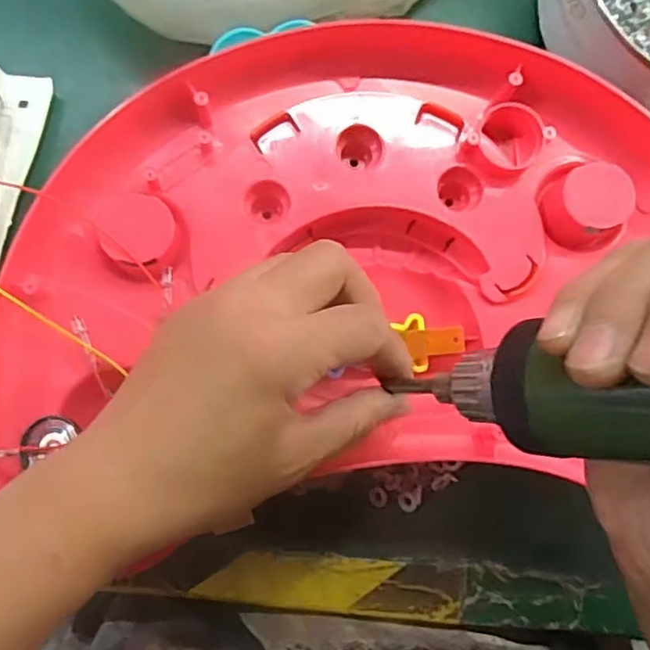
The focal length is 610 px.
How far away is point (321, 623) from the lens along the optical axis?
0.954ft

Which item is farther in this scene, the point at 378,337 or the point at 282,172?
the point at 282,172

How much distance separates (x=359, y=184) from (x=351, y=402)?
11.0 centimetres

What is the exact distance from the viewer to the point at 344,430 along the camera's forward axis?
0.745ft

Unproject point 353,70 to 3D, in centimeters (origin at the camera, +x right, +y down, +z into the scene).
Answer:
(1.2, -12.1, 29.9)

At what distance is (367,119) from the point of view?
294 millimetres

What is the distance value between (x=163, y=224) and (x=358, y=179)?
0.305 ft

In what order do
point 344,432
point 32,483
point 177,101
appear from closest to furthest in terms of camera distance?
point 32,483, point 344,432, point 177,101

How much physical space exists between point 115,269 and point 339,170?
11.4 cm

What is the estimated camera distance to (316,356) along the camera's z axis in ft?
0.674

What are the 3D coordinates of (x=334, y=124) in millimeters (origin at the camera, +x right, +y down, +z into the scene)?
(3, -93, 291)

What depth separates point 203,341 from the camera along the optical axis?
0.201 m

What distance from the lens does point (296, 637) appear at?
0.278 metres

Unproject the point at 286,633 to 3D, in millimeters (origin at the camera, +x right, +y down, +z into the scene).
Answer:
(-19, 146, 282)

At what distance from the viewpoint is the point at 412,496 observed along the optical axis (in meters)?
0.302

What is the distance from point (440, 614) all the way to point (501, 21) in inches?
12.21

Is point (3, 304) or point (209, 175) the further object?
point (209, 175)

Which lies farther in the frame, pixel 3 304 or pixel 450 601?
pixel 450 601

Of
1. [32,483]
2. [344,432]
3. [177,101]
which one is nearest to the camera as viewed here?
[32,483]

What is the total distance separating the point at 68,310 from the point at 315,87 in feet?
0.512

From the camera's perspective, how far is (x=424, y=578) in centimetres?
30.3

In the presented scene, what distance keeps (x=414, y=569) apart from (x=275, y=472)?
0.133m

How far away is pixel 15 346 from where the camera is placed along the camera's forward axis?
9.91 inches
